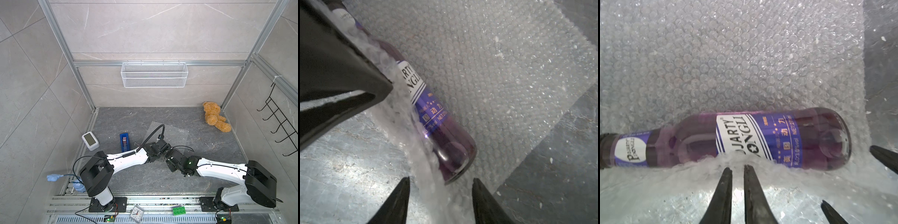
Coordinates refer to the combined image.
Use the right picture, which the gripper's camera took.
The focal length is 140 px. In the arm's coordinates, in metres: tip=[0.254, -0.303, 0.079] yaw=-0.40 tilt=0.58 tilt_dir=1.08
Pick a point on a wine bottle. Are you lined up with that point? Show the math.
Wine bottle: at (755, 137)
Spot straight below the gripper: (734, 152)
Gap right in the picture ≈ 0.013 m
Gap up in the picture ≈ 0.024 m
Picture right, in the arm's axes = (cos(yaw), sin(yaw)) = (cos(-0.40), sin(-0.40)) = (0.921, -0.389)
Picture up, in the arm's axes = (-sin(yaw), cos(yaw)) = (0.389, 0.921)
Move = gap right · picture right + gap up · picture up = 0.013 · (0.921, -0.389) + 0.024 · (0.389, 0.921) = (0.021, 0.017) m
New position = tip + move = (0.254, -0.303) + (0.021, 0.017) = (0.275, -0.286) m
Distance to move = √(0.021² + 0.017²) = 0.027 m
Lined up (within 0.02 m)? 0.027 ≥ 0.02, so no
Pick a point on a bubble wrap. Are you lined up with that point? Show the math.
Bubble wrap: at (722, 51)
Spot straight below the gripper: (734, 152)
Gap right in the picture ≈ -0.013 m
Gap up in the picture ≈ 0.107 m
Picture right, in the arm's axes = (cos(yaw), sin(yaw)) = (cos(-0.40), sin(-0.40)) = (0.921, -0.389)
Picture up, in the arm's axes = (-sin(yaw), cos(yaw)) = (0.389, 0.921)
Move = gap right · picture right + gap up · picture up = -0.013 · (0.921, -0.389) + 0.107 · (0.389, 0.921) = (0.030, 0.104) m
New position = tip + move = (0.254, -0.303) + (0.030, 0.104) = (0.284, -0.199) m
Distance to move = √(0.030² + 0.104²) = 0.108 m
Lined up (within 0.02 m)? 0.108 ≥ 0.02, so no
